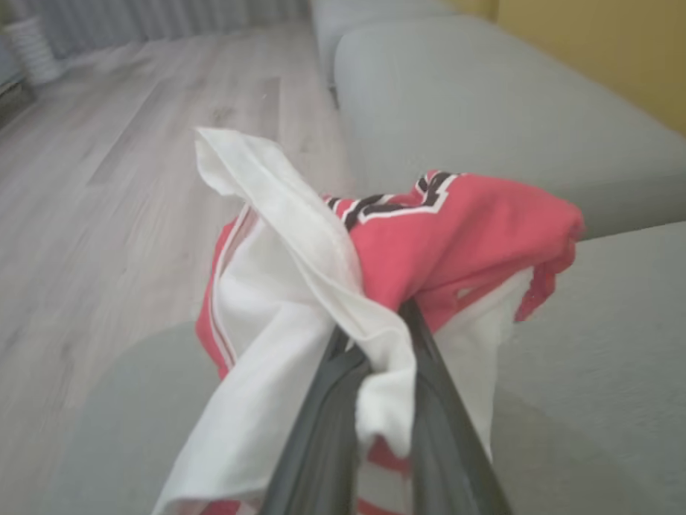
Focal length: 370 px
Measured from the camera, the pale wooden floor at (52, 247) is 1.181 m away.
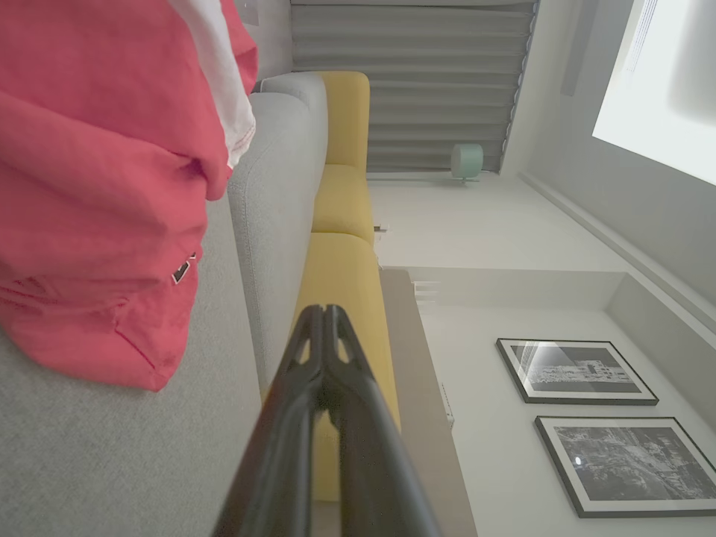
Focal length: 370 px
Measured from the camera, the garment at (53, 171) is 0.080 m away.
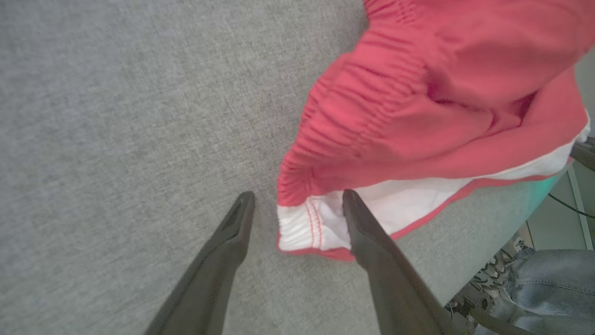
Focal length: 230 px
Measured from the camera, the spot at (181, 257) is 0.092 m away.
